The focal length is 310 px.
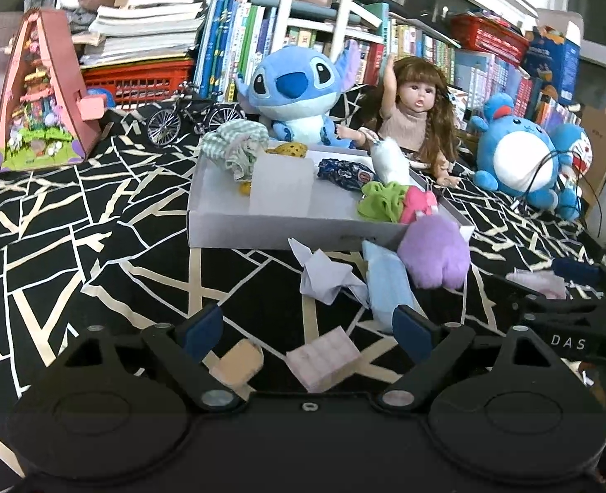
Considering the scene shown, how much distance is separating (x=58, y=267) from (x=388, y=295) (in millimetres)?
272

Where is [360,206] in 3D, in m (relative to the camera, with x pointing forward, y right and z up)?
(0.326, 0.062, 0.043)

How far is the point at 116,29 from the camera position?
13.80 inches

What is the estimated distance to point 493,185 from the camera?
1.859 feet

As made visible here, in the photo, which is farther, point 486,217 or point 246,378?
point 486,217

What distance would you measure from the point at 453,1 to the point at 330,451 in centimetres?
110.4

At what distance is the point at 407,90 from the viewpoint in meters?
0.486

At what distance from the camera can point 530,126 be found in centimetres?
51.2

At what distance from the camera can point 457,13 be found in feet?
1.963

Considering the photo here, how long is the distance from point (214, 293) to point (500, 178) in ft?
2.036

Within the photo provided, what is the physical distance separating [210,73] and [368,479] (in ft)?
1.935

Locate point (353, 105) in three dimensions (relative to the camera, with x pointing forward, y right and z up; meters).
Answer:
(0.572, 0.100, 0.284)

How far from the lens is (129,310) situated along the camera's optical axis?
18.3cm

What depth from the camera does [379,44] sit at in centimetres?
50.6

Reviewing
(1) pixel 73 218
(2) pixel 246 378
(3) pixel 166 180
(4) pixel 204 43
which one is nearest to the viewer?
(2) pixel 246 378

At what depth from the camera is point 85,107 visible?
0.348 meters

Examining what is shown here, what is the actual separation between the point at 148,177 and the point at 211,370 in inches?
10.94

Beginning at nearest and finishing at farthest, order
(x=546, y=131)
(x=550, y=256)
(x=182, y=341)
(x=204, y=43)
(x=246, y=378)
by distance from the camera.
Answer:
(x=182, y=341) < (x=246, y=378) < (x=550, y=256) < (x=204, y=43) < (x=546, y=131)

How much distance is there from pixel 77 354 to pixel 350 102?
615mm

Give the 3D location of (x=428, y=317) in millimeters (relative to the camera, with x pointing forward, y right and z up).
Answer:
(237, 104, -60)

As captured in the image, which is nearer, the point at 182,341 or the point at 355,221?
the point at 182,341

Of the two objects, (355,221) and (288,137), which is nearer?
(355,221)

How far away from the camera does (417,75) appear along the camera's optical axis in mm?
460
